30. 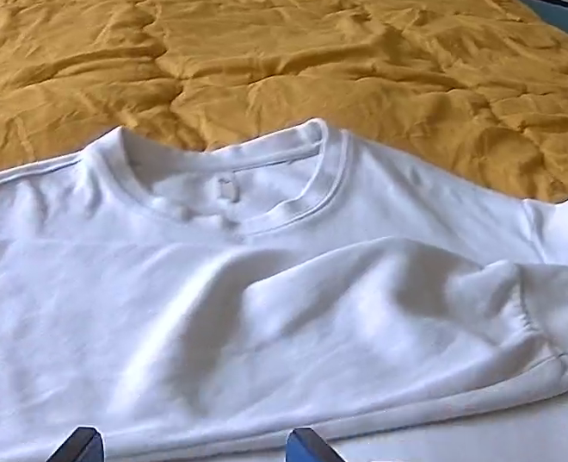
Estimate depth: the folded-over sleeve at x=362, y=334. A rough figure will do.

approx. 14 inches

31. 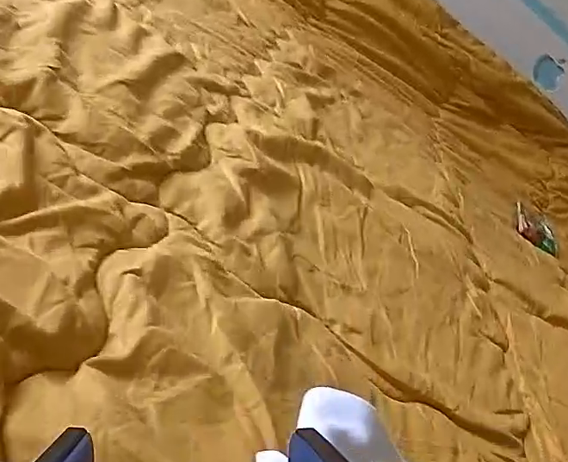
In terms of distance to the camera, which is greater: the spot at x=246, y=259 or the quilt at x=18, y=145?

the spot at x=246, y=259

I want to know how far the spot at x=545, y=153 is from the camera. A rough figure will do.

approx. 64 inches

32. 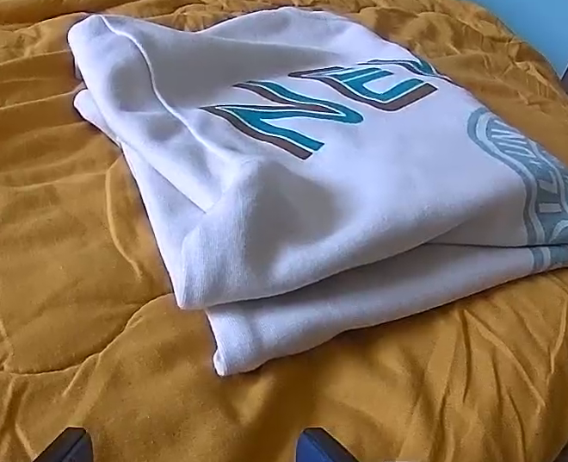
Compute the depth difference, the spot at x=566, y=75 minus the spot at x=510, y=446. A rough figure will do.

approx. 53 inches

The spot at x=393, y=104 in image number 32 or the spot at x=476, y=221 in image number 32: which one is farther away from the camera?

the spot at x=393, y=104 in image number 32

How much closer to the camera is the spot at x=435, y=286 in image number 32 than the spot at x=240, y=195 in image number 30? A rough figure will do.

7 inches

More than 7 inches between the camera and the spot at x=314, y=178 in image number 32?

yes

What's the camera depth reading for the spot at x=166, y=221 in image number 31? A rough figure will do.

approx. 15 inches

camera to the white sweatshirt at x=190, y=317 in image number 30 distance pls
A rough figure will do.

approx. 13 inches

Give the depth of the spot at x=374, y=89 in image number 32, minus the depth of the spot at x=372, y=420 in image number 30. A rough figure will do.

4 inches

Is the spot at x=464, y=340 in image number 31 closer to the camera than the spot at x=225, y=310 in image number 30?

no

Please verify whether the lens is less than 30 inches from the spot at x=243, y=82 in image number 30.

yes

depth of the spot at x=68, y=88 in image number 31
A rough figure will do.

approx. 16 inches

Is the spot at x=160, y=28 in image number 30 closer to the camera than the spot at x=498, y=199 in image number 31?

yes

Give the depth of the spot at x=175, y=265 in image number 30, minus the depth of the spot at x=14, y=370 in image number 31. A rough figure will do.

7 inches

